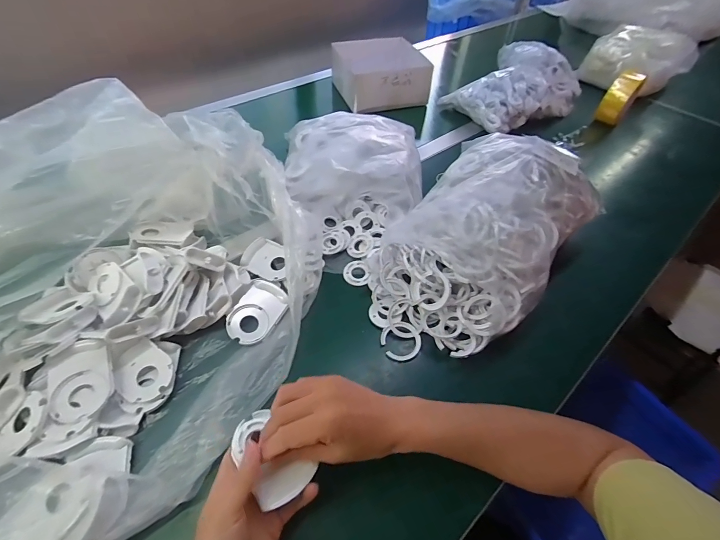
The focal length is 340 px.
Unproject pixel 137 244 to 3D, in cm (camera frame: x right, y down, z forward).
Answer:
(-32.2, -3.7, 49.6)

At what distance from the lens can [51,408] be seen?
1.127 ft

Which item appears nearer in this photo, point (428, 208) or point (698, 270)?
point (428, 208)

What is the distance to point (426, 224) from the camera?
0.486 metres

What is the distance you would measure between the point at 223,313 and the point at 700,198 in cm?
100.8

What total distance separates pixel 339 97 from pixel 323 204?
1.655 ft

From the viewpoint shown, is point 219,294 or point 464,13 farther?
point 464,13

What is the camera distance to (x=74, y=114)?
0.452 metres

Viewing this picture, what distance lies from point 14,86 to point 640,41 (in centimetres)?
196.9

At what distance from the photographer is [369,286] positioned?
0.504 metres

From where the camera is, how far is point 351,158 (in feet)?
1.815

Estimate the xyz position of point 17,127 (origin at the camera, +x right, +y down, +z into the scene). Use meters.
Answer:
(-0.437, -0.182, 0.438)

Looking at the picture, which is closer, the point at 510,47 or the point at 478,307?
the point at 478,307

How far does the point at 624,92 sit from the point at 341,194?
0.720m

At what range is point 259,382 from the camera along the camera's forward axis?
15.86 inches

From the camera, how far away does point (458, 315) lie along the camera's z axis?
0.451 metres

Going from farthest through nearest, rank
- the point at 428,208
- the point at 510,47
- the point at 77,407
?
the point at 510,47, the point at 428,208, the point at 77,407

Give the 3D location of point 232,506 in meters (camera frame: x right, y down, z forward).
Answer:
(-0.099, 0.183, 0.266)

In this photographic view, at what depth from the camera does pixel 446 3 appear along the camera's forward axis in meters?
1.662

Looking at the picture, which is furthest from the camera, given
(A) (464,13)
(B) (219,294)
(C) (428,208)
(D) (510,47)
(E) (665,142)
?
(A) (464,13)

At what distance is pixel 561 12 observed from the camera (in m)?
1.521

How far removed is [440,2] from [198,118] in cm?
177.4

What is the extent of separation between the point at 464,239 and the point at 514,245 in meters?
0.060
